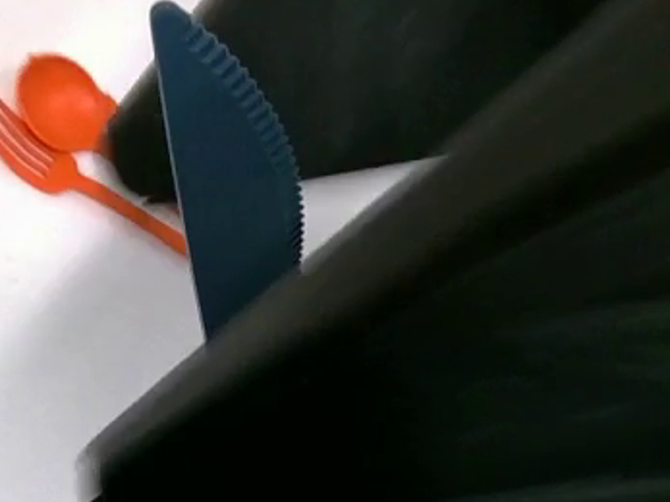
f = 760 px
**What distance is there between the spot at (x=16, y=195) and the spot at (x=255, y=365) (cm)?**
29 cm.

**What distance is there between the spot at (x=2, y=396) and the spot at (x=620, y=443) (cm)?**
28 cm.

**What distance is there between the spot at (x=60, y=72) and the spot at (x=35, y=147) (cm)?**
4 cm.

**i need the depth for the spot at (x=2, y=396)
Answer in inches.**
12 in.

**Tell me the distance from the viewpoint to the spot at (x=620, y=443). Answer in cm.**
7 cm.

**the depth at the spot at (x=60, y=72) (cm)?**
34 cm.

